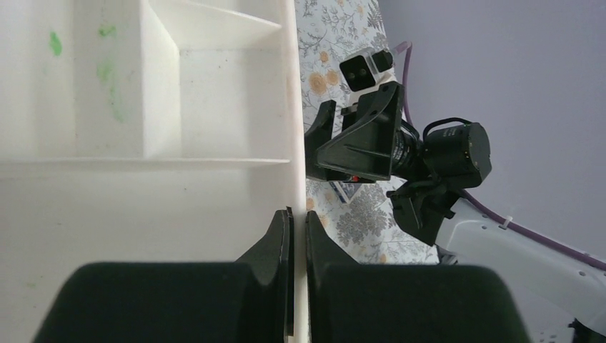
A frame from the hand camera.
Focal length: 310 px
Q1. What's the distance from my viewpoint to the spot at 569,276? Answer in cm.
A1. 31.1 centimetres

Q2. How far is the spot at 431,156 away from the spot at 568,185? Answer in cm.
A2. 43.0 centimetres

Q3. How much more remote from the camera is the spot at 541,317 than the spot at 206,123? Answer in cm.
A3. 46.8 centimetres

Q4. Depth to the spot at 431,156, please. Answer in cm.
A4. 35.3 centimetres

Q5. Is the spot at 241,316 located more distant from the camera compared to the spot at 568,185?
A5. No

